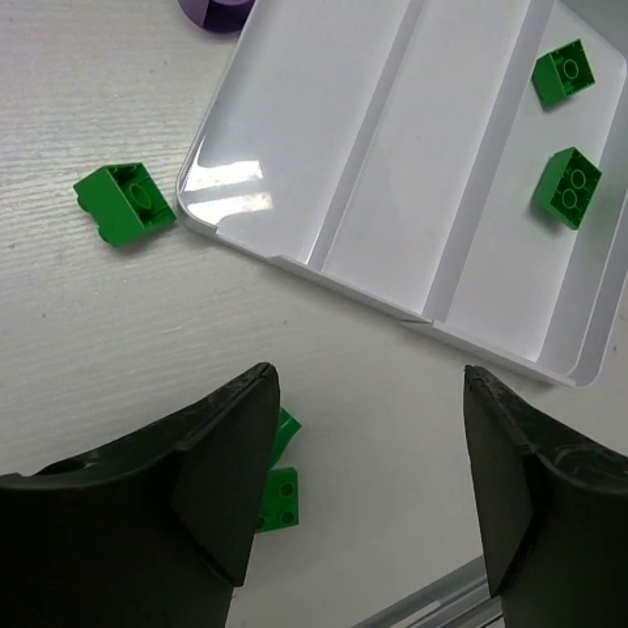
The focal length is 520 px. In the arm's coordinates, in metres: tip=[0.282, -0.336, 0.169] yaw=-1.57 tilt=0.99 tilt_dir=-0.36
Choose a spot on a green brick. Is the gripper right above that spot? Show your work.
Green brick: at (561, 72)
Where the gripper would land: (248, 351)
Gap right in the image ≈ 0.201 m
Gap up in the image ≈ 0.187 m
Image right, in the arm's axes = (cos(yaw), sin(yaw)) = (cos(-1.57), sin(-1.57)) = (0.001, -1.000)
Image up, in the arm's axes = (-sin(yaw), cos(yaw)) = (1.000, 0.001)
Move = gap right · image right + gap up · image up = 0.201 · (0.001, -1.000) + 0.187 · (1.000, 0.001) = (0.187, -0.201) m
New position = tip + move = (0.282, -0.336) + (0.187, -0.201) = (0.469, -0.537) m
Length of the move = √(0.187² + (-0.201)²) = 0.275 m
Lined up (within 0.02 m)? 0.275 ≥ 0.02, so no
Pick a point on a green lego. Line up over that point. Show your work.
Green lego: at (128, 208)
Where the gripper would land: (248, 351)
Gap right in the image ≈ -0.061 m
Gap up in the image ≈ 0.066 m
Image right, in the arm's axes = (cos(yaw), sin(yaw)) = (cos(-1.57), sin(-1.57)) = (0.001, -1.000)
Image up, in the arm's axes = (-sin(yaw), cos(yaw)) = (1.000, 0.001)
Move = gap right · image right + gap up · image up = -0.061 · (0.001, -1.000) + 0.066 · (1.000, 0.001) = (0.066, 0.061) m
New position = tip + move = (0.282, -0.336) + (0.066, 0.061) = (0.348, -0.275) m
Length of the move = √(0.066² + 0.061²) = 0.090 m
Already lined up (within 0.02 m)? 0.090 ≥ 0.02, so no
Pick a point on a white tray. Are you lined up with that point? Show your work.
White tray: at (376, 143)
Where the gripper would land: (248, 351)
Gap right in the image ≈ 0.074 m
Gap up in the image ≈ 0.125 m
Image right, in the arm's axes = (cos(yaw), sin(yaw)) = (cos(-1.57), sin(-1.57)) = (0.001, -1.000)
Image up, in the arm's axes = (-sin(yaw), cos(yaw)) = (1.000, 0.001)
Move = gap right · image right + gap up · image up = 0.074 · (0.001, -1.000) + 0.125 · (1.000, 0.001) = (0.125, -0.074) m
New position = tip + move = (0.282, -0.336) + (0.125, -0.074) = (0.407, -0.410) m
Length of the move = √(0.125² + (-0.074)²) = 0.145 m
Lined up (within 0.02 m)? 0.145 ≥ 0.02, so no
